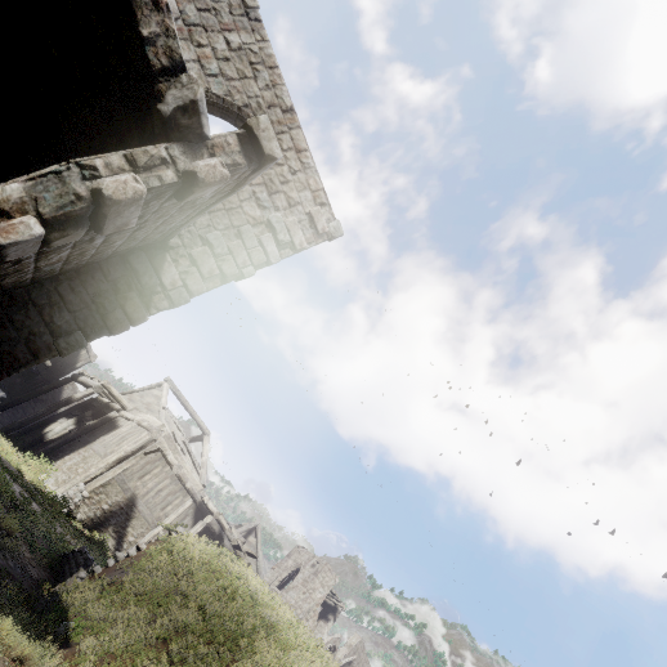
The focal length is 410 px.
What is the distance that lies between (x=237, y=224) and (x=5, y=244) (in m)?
6.45

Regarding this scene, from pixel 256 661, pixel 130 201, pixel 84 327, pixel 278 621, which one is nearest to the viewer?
pixel 130 201

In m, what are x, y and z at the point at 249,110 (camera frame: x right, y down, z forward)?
(-1.98, -5.23, 9.95)

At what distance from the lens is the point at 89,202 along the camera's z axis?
3.72m

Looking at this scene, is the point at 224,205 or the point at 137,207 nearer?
the point at 137,207

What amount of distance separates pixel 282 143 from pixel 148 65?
22.5ft

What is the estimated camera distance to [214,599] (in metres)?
7.83

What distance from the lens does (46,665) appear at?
15.7 feet

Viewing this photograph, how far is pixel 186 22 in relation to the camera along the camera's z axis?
9136 mm

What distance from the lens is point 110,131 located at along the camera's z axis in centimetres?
539

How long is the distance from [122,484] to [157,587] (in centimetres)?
1468

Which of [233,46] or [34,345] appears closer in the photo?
[34,345]

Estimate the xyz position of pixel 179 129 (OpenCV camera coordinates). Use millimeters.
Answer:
(-1515, -2002, 4187)

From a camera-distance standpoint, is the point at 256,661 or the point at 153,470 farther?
the point at 153,470

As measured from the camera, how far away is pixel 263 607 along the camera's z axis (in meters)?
8.51

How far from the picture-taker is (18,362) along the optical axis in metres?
7.24

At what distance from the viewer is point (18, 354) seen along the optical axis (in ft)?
23.8

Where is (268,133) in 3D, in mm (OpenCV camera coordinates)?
(-717, -2199, 4652)

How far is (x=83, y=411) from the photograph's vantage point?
1081 inches

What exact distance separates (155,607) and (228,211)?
8.18 meters

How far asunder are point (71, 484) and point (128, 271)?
51.6 feet

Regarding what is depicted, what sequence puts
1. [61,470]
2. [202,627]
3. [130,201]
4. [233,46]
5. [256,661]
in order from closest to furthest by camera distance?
[130,201]
[256,661]
[202,627]
[233,46]
[61,470]

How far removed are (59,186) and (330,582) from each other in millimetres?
39763
